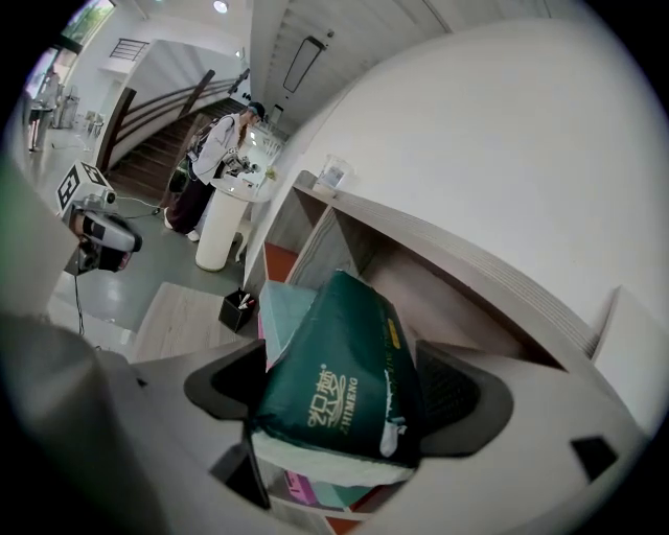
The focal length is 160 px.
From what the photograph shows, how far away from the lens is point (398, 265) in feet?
0.826

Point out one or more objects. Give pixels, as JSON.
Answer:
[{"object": "person", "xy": [214, 168]}]

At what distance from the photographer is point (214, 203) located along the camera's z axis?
105.2cm

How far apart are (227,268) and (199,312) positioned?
1083 mm

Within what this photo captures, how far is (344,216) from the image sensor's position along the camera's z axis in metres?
0.232

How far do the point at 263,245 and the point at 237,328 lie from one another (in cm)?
32.7

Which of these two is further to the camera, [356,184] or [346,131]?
[346,131]

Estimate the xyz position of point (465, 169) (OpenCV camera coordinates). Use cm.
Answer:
(21.6, -15.7, 19.4)

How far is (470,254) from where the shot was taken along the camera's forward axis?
0.168 meters

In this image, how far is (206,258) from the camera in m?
1.165

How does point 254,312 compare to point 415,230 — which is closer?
point 415,230

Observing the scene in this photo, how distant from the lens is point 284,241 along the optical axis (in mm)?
534

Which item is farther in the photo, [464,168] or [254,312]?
[254,312]

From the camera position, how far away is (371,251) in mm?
291

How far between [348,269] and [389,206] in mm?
154

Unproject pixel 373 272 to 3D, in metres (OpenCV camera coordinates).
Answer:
(0.070, 0.015, 0.287)

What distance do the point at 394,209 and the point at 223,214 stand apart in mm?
1360

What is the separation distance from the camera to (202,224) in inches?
52.57
